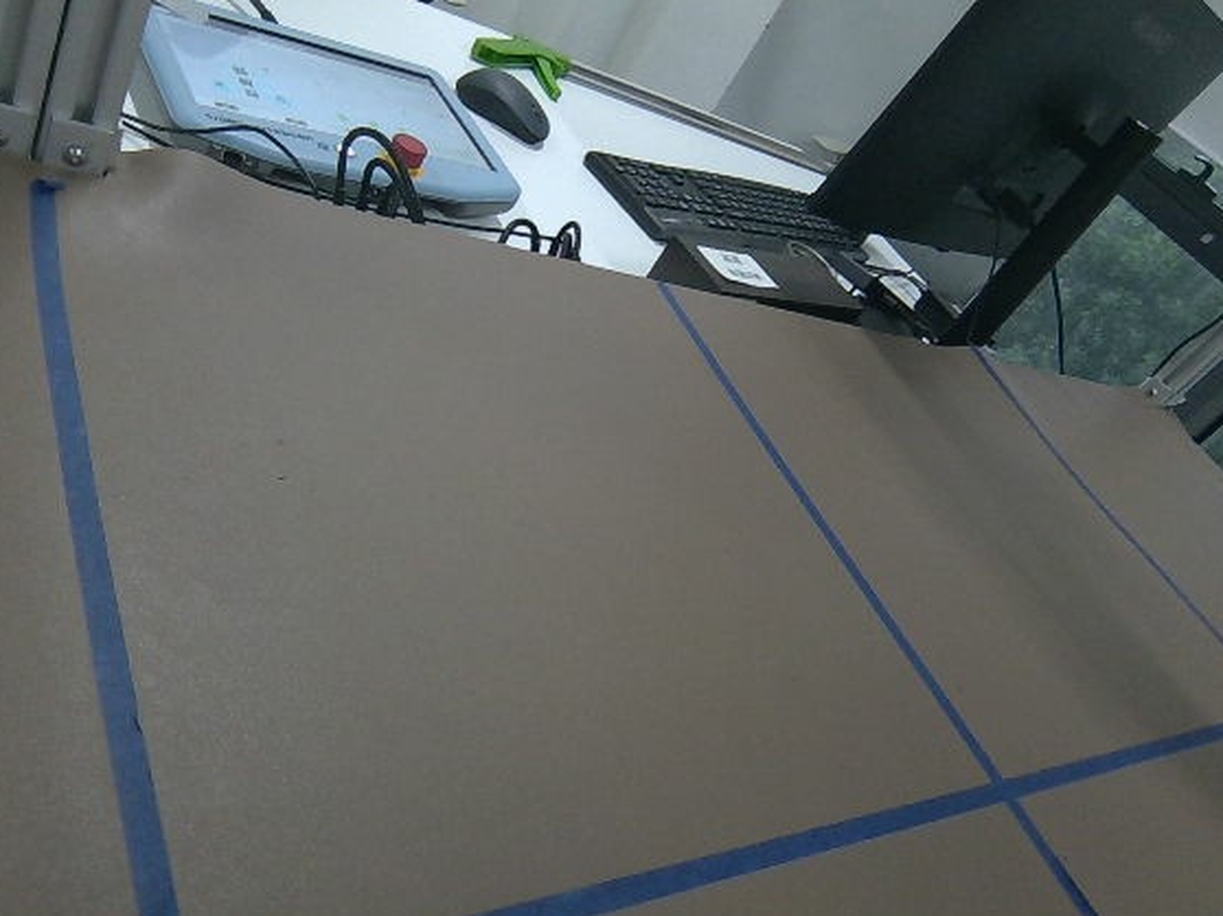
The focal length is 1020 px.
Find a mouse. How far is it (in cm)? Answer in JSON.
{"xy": [489, 93], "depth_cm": 105.6}
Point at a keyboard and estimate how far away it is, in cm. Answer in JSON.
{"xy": [676, 202], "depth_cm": 112.0}
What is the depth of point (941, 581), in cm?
61.9
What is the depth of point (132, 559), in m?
0.341
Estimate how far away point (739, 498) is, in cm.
56.9
